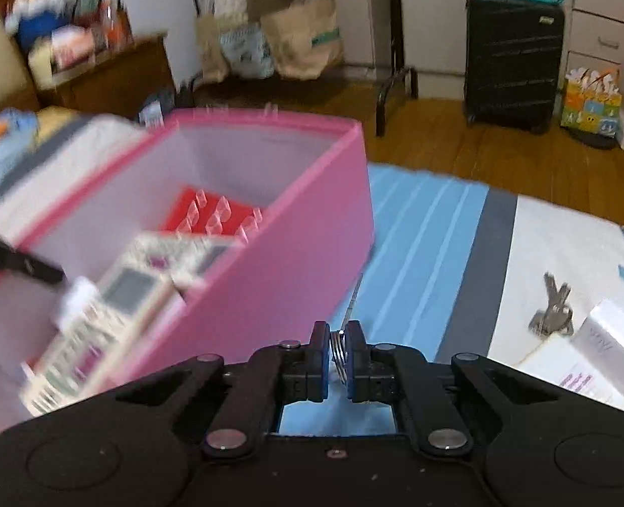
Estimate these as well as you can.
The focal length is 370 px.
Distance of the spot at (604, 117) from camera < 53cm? no
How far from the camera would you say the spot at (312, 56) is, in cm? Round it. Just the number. 132
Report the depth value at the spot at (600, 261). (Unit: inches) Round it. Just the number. 10
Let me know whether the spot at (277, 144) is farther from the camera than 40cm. no
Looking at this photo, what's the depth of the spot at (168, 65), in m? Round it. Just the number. 1.13
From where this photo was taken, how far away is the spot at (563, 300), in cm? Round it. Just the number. 24
